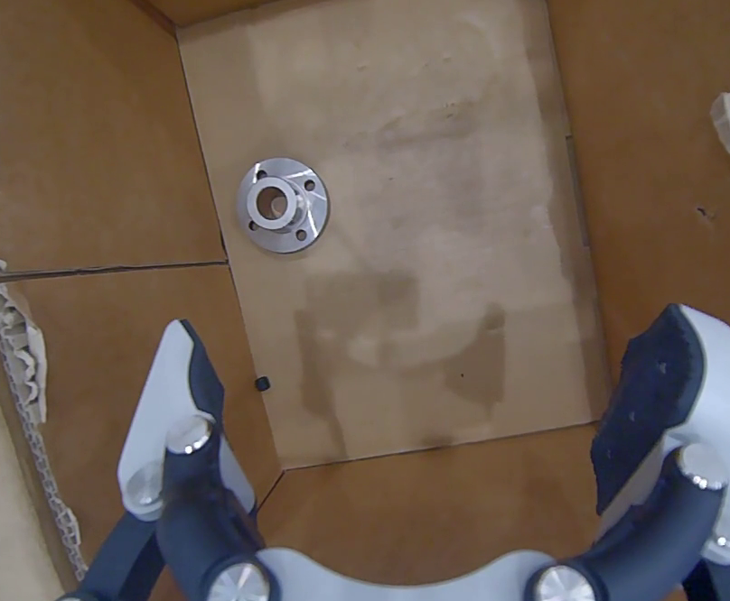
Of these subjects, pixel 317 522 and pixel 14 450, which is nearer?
pixel 14 450

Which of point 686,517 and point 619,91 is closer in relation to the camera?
point 686,517

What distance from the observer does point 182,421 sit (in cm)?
8.8

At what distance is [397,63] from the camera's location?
0.249 meters

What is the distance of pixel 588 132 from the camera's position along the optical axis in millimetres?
213

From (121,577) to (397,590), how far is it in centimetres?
5.2

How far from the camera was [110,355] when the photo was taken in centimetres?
17.8

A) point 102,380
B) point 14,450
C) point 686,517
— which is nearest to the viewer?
point 686,517

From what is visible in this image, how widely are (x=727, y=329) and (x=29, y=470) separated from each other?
191 mm

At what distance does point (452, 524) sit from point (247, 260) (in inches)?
7.55

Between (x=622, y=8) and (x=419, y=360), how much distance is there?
20.3 cm

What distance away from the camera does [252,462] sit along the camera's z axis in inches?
10.34

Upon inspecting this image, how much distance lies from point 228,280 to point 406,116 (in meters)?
0.146

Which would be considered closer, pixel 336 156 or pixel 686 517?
pixel 686 517

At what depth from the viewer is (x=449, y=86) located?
0.246m

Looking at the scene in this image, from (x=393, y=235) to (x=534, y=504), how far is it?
165 mm

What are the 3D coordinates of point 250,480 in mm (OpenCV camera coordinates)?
(-68, 105, 256)

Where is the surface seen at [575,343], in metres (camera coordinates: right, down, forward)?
(0.125, 0.027, 0.251)

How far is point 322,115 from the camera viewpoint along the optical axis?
26.0 cm

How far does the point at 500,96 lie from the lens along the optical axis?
0.793ft

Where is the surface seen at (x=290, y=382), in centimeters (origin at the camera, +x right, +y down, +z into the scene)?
(-5.1, 5.4, 28.4)

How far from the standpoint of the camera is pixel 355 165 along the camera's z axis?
10.26 inches

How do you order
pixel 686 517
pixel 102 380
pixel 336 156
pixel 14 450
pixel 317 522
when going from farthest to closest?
pixel 336 156, pixel 317 522, pixel 102 380, pixel 14 450, pixel 686 517
